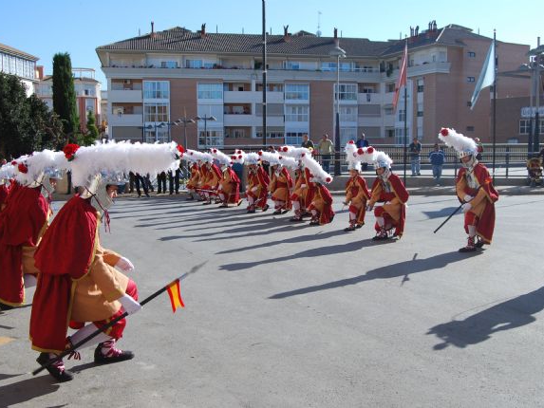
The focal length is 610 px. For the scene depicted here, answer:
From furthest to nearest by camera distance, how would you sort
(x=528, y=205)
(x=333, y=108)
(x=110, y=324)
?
1. (x=333, y=108)
2. (x=528, y=205)
3. (x=110, y=324)

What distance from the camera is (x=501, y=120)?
6408 centimetres

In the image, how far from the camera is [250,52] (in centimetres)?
6297

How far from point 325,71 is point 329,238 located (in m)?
54.0

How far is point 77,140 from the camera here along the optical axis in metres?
47.4

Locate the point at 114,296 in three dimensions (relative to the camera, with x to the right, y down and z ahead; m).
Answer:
(-1.33, 0.78, 5.14)

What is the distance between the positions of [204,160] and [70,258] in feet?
58.5

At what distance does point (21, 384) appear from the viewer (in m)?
5.17

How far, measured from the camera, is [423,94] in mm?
62289

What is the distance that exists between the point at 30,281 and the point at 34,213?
2.86ft

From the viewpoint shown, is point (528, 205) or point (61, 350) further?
point (528, 205)

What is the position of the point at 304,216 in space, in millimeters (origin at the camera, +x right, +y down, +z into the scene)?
(887, 352, 16892)

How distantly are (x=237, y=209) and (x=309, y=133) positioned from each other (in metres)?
46.0

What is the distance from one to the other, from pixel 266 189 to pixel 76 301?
45.1 ft

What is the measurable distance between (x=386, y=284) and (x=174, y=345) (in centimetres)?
372

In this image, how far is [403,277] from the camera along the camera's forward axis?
915cm

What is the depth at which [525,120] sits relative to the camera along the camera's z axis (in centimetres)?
6145

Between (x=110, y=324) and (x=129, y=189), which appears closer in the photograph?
(x=110, y=324)

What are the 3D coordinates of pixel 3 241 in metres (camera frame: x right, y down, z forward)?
(-3.35, 0.47, 7.60)

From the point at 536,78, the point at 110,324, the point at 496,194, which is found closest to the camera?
the point at 110,324

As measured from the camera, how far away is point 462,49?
62448 mm

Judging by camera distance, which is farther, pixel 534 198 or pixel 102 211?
pixel 534 198

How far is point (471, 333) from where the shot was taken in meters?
6.40
